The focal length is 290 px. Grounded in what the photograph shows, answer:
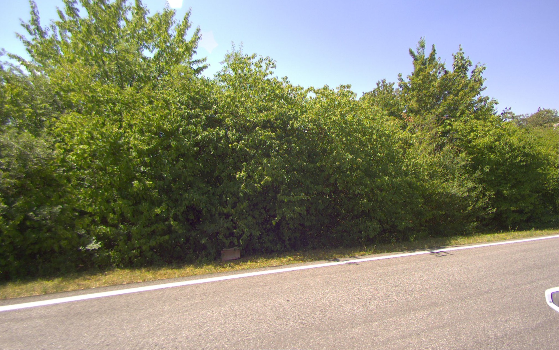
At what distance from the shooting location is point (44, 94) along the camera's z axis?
623 centimetres

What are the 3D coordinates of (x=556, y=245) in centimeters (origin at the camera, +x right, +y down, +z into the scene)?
(684, 163, 713)

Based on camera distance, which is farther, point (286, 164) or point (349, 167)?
point (349, 167)

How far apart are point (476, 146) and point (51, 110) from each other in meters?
14.0

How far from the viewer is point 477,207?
38.4ft

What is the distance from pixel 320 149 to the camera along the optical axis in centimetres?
736

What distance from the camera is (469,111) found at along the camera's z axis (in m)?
12.8

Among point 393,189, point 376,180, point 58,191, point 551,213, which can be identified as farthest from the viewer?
point 551,213

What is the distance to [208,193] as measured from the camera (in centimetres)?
617

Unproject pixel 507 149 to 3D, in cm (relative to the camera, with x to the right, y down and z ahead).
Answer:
(901, -106, 1144)

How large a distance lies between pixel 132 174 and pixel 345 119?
545 cm

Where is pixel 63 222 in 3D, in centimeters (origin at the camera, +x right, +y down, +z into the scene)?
(-387, 77, 508)

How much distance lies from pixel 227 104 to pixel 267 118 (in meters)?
0.91

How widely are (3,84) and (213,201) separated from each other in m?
4.66

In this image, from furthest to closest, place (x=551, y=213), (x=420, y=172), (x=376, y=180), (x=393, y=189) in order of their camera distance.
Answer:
(x=551, y=213)
(x=420, y=172)
(x=393, y=189)
(x=376, y=180)

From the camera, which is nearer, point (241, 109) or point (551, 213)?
point (241, 109)

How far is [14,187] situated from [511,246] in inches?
408

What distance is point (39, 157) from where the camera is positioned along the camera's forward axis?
16.3 feet

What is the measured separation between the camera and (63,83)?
19.9 feet

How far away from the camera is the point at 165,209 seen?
19.2 feet

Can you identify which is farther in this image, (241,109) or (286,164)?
(286,164)

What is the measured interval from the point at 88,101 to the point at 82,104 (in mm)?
714

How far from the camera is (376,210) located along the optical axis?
7.45 metres
